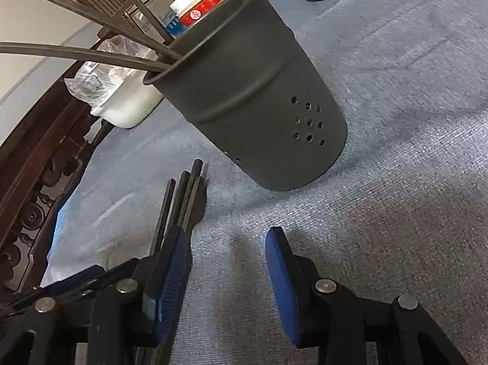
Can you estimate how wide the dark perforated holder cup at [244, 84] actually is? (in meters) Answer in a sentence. The width across the dark perforated holder cup at [244, 84] works out to 0.068 m.
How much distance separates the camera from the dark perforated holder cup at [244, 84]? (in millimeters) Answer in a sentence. The dark perforated holder cup at [244, 84] lies at roughly 116 mm from the camera.
